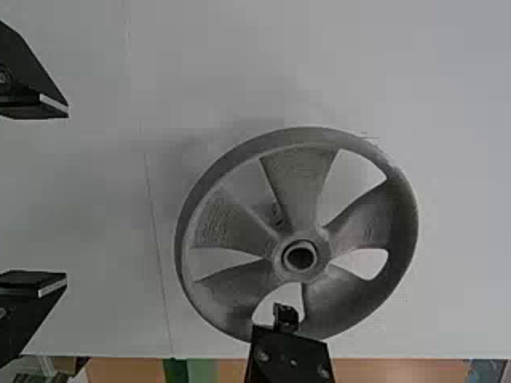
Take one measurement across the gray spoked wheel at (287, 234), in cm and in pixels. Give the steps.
True size ≈ 27.7 cm
Edge pixels: (175, 239), (418, 229)
Size in the image = √((418 − 175)² + (239 − 229)²) = 243 px
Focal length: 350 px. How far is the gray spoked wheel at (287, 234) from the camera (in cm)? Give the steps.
Distance = focal length × true size ÷ size in the image = 350 × 27.7 ÷ 243 = 39.9 cm
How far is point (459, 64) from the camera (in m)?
0.40
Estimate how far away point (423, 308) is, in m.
0.55
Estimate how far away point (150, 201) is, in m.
0.51
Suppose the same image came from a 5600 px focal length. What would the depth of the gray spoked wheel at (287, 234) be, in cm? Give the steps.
Distance = focal length × true size ÷ size in the image = 5600 × 27.7 ÷ 243 = 638.4 cm
